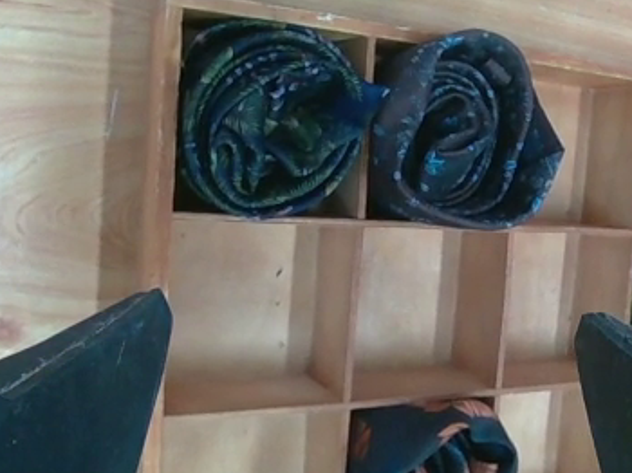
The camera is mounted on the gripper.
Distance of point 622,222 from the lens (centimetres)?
Around 38.4 cm
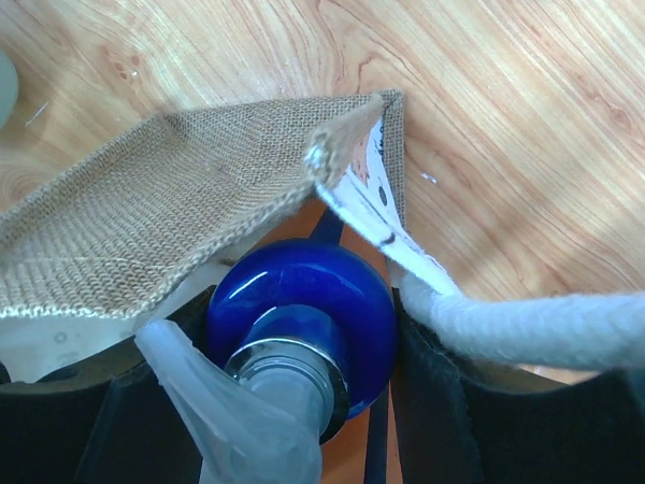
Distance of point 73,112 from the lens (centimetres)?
Around 24.9 cm
